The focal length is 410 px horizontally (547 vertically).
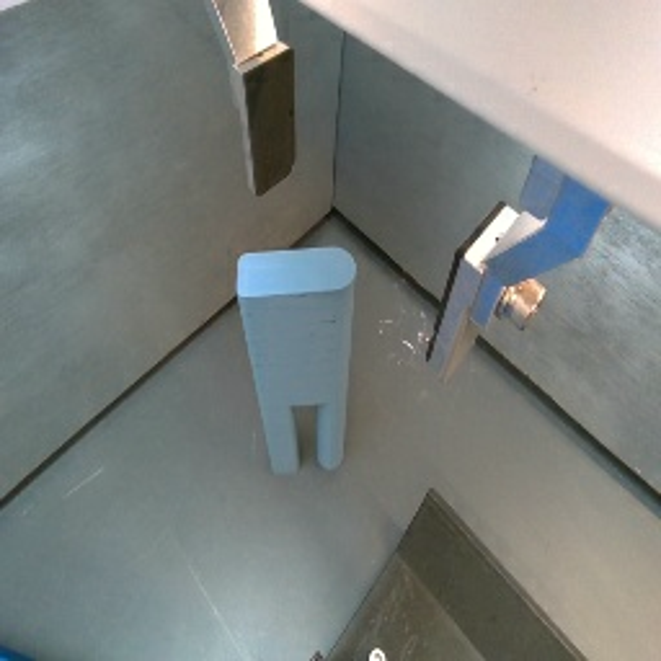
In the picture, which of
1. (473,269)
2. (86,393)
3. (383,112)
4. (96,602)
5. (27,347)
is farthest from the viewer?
(383,112)

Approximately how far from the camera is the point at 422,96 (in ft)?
1.142

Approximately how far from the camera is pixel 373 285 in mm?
372

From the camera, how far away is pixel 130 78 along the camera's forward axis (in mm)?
306

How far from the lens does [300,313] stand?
0.181m

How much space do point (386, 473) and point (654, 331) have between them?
19.8cm

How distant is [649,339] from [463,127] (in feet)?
0.587

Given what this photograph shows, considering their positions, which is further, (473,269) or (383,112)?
(383,112)

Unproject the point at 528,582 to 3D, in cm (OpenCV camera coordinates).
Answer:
(13.3, 12.1, 25.9)

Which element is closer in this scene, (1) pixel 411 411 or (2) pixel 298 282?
(2) pixel 298 282

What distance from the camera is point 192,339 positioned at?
34.7cm

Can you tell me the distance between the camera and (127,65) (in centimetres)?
30.5

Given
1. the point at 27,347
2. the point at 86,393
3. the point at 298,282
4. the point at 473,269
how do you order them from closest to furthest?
the point at 473,269 → the point at 298,282 → the point at 27,347 → the point at 86,393

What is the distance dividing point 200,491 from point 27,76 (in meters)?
0.246

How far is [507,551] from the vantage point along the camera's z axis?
26.8cm

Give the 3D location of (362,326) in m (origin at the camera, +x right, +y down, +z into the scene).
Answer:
(0.035, -0.004, 0.352)

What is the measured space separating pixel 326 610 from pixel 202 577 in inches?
3.23

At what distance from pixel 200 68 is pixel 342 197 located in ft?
0.499

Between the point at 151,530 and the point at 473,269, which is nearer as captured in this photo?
the point at 473,269

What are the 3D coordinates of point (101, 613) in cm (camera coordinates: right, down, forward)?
(-13.9, 13.3, 25.3)

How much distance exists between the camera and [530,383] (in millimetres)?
320

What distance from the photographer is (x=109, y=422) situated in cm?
31.2

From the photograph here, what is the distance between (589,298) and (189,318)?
31.1 centimetres
